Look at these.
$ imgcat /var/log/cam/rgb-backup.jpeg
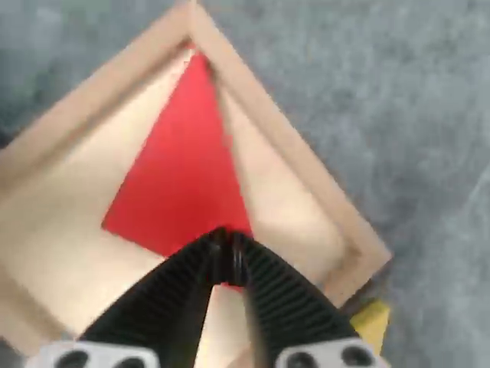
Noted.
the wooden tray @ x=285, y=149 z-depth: 124 mm
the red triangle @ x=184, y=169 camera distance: 125 mm
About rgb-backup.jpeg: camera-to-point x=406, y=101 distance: 140 mm
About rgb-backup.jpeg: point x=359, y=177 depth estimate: 140 mm
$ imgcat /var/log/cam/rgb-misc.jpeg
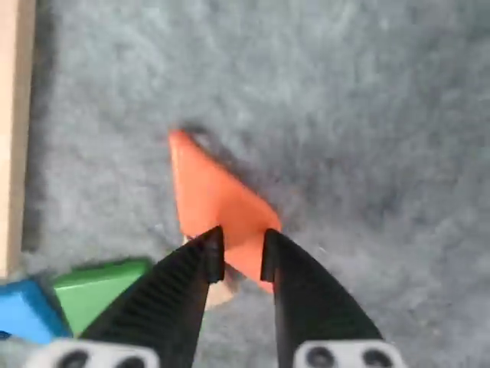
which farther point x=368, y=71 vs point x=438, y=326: Point x=438, y=326
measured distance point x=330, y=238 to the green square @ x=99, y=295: 92 mm
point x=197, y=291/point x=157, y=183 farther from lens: Point x=157, y=183
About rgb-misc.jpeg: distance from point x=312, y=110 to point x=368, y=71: 20 mm
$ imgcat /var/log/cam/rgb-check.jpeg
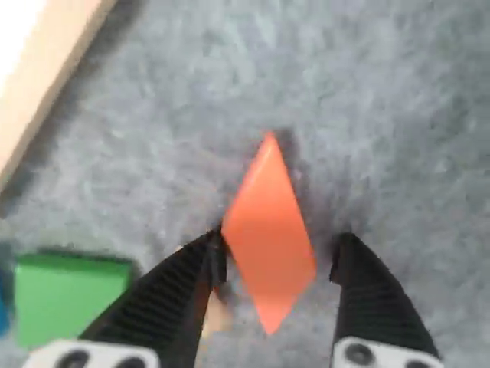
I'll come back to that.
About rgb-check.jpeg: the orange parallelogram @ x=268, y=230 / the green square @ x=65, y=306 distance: 73 mm
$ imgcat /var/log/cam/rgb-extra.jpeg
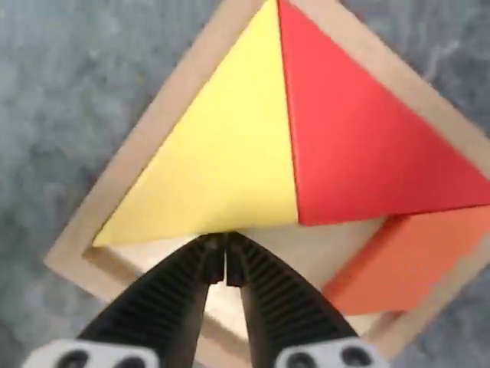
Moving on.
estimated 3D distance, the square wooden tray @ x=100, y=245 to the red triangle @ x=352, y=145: 90 mm
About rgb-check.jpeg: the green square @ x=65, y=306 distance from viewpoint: 117 mm
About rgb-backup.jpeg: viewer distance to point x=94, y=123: 122 mm
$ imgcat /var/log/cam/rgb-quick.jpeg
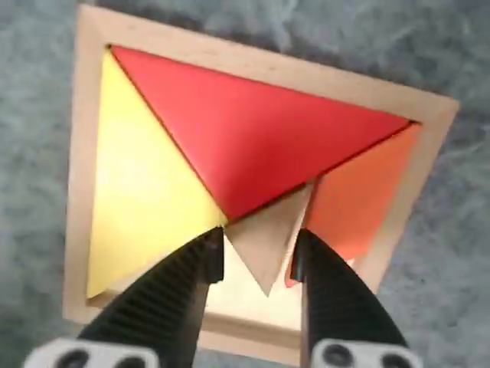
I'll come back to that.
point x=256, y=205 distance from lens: 123 mm
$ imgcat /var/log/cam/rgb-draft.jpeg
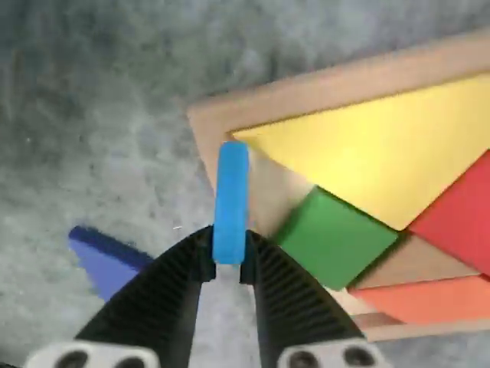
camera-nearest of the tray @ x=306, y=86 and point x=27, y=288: The tray @ x=306, y=86
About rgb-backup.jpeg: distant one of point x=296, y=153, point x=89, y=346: Point x=296, y=153
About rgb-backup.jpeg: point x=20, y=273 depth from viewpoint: 126 mm
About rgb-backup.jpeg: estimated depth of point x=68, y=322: 130 mm
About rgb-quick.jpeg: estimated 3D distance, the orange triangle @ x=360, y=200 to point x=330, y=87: 40 mm
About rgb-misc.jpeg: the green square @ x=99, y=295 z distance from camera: 136 mm
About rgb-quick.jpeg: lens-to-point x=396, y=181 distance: 119 mm
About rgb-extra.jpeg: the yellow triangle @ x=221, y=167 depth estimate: 112 mm
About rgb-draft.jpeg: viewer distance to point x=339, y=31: 107 mm
